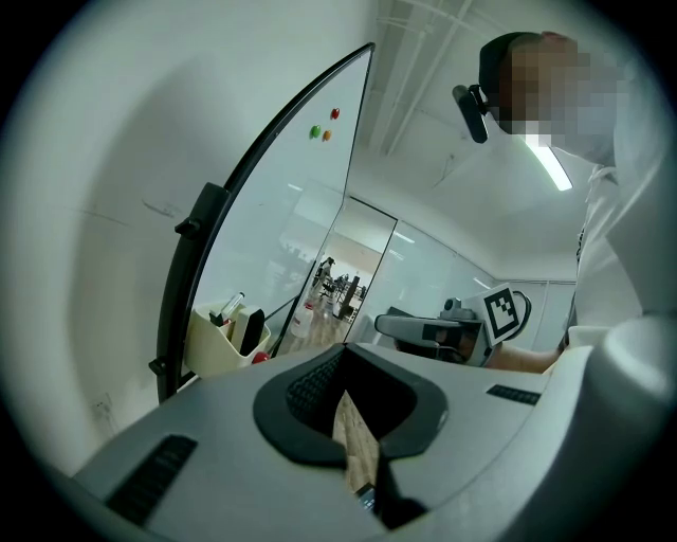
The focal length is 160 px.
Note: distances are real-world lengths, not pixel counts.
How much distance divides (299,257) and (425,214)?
254.8cm

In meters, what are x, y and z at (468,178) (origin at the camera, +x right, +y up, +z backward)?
(2.208, 1.562, -2.095)

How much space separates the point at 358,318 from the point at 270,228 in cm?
232.2

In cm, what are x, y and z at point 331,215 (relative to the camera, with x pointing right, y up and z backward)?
(-6.0, 38.7, -112.0)

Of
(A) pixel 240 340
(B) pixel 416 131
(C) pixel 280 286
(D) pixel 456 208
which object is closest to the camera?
(A) pixel 240 340

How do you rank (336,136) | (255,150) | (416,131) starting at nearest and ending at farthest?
1. (255,150)
2. (336,136)
3. (416,131)

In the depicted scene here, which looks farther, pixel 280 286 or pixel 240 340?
pixel 280 286

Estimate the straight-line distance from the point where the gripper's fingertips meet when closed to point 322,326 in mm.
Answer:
3287

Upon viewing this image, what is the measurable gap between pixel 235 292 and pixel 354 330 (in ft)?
7.82

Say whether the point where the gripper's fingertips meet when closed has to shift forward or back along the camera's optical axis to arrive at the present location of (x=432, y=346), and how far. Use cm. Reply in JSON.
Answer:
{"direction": "forward", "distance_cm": 4.3}

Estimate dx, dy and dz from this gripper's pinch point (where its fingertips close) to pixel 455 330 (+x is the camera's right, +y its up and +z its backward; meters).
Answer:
(0.122, -0.017, -0.040)

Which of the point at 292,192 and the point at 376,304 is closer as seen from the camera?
the point at 292,192

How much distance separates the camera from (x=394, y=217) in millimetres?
2450

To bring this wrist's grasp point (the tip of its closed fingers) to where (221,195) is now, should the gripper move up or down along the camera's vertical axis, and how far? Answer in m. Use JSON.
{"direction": "up", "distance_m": 0.138}

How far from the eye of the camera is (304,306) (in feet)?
7.62

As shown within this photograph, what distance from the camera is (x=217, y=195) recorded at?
14.8 centimetres

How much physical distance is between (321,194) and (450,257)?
2749 mm

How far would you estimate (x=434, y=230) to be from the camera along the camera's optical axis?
2.47m

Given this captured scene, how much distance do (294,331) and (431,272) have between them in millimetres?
2382

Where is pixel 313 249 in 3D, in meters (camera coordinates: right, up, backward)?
(-0.174, 0.129, -1.040)

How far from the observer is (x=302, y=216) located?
19.90 inches

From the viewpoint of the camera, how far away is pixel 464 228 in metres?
2.49

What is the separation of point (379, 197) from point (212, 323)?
8.900 ft

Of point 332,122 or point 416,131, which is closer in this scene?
point 332,122

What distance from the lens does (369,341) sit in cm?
207.0

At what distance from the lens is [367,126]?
2.00 meters

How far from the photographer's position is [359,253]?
3.30 meters
